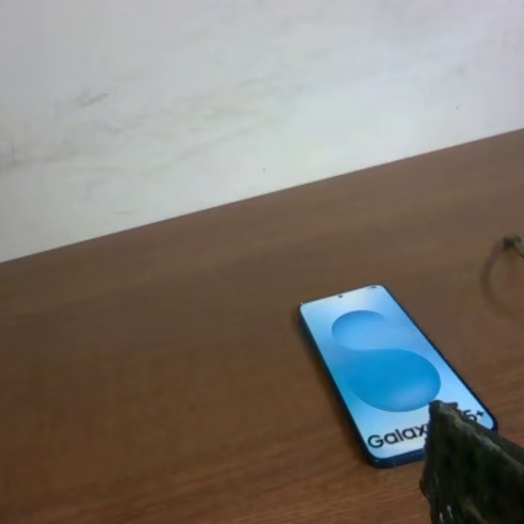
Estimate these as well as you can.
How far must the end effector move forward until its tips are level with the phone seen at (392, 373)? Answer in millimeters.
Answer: 177
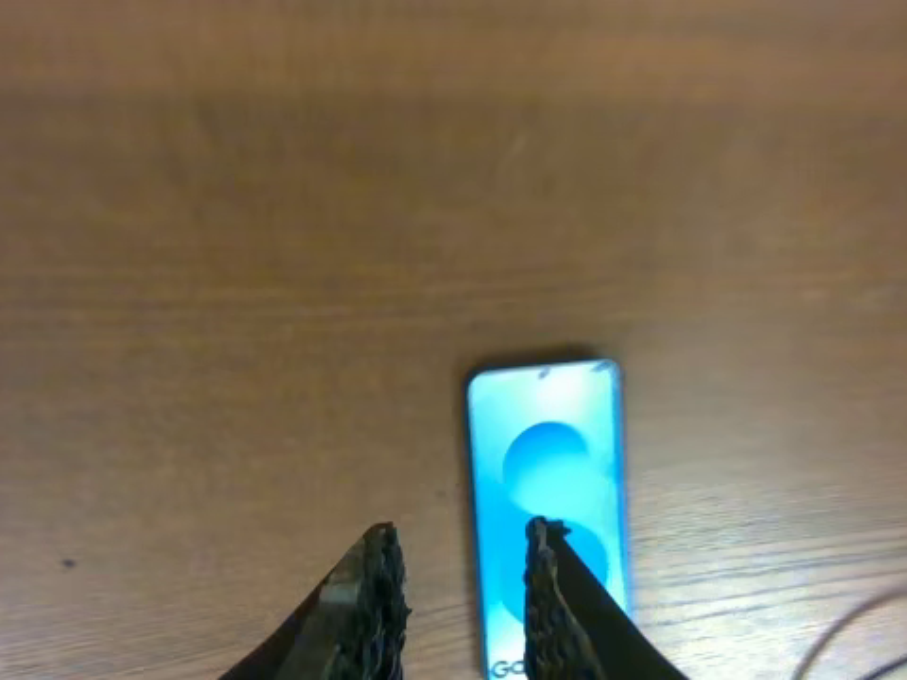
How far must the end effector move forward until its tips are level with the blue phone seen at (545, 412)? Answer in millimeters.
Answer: 172
